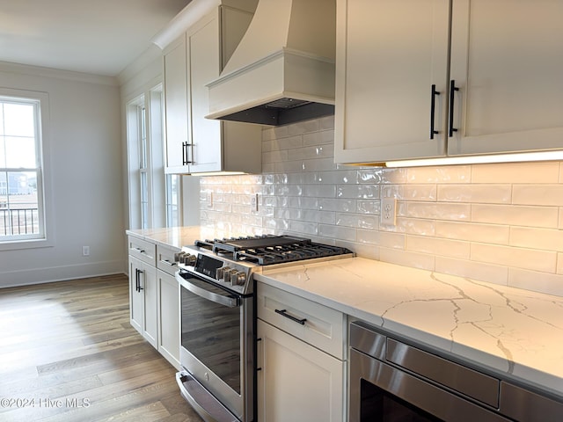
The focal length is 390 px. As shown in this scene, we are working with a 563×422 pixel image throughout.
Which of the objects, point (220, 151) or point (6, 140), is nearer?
point (220, 151)

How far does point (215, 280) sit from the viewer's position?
6.19ft

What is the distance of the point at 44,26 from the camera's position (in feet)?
11.6

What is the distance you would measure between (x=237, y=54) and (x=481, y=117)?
1338 mm

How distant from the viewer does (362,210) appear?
197 centimetres

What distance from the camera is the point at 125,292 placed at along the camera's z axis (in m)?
4.63

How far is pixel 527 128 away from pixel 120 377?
269 centimetres

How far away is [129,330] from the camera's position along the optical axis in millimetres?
3467

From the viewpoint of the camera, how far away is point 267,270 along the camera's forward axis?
168cm

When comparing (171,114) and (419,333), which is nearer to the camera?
(419,333)

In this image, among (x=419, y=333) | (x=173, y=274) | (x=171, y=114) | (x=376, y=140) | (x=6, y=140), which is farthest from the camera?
(x=6, y=140)

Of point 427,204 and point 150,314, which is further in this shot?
point 150,314

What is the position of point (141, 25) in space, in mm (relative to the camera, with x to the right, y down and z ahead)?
(-1252, -1661, 3518)

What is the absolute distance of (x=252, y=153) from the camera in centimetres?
262

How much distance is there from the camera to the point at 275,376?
162 centimetres

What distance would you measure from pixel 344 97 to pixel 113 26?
2.89 metres

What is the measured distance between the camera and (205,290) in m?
1.97

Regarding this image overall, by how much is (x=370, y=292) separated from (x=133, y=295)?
2488 mm

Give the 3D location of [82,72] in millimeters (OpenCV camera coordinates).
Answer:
(-2559, -1780, 5062)

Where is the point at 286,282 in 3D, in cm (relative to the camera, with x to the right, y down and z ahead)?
(2, 27, 150)

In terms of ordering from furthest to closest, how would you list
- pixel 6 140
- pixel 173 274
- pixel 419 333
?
1. pixel 6 140
2. pixel 173 274
3. pixel 419 333

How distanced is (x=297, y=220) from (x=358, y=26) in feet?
3.83

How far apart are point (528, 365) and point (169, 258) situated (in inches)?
83.4
